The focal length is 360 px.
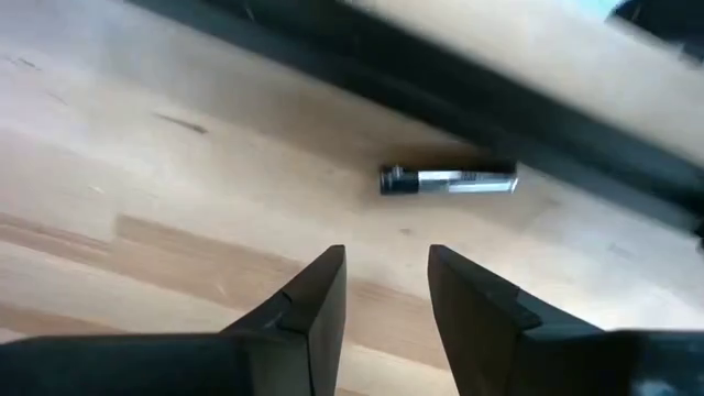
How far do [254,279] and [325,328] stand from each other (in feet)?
0.24

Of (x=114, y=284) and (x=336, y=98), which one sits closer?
(x=336, y=98)

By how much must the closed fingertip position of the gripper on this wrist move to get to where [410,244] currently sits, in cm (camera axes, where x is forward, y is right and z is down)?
(2.0, 0.8, -0.2)

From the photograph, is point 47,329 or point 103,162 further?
point 47,329

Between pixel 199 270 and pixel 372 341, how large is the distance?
74 millimetres

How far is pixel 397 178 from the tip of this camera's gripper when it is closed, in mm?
25

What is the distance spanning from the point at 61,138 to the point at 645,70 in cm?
17.6

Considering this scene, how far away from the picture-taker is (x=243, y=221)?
12.4 cm

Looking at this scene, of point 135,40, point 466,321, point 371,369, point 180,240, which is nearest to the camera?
point 466,321

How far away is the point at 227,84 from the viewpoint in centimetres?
10.5

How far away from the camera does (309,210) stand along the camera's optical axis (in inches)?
4.82

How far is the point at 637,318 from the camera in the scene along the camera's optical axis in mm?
146

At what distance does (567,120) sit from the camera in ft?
0.34

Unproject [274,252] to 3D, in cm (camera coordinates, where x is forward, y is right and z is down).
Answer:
(12.9, -3.0, 2.0)

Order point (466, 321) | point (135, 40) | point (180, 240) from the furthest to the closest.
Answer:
1. point (180, 240)
2. point (135, 40)
3. point (466, 321)

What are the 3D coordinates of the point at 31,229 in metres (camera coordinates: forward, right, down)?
(0.123, -0.114, 0.011)

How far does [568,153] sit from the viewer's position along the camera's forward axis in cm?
11.0

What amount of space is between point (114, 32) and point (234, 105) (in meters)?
0.04

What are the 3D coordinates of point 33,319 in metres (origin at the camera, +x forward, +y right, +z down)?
(0.139, -0.128, 0.048)

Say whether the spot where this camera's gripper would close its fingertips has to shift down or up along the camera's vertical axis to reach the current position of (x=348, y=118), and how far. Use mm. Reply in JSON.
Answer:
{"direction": "up", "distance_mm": 43}

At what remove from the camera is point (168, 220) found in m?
0.12

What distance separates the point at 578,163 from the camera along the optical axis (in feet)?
0.37

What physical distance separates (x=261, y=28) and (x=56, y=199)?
3.62 inches

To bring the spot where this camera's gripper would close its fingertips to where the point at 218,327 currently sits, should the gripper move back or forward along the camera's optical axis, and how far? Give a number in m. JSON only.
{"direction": "forward", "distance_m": 0.034}

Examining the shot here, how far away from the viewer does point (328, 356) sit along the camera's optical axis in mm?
74

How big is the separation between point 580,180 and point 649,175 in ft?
0.07

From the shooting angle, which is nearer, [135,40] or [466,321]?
[466,321]
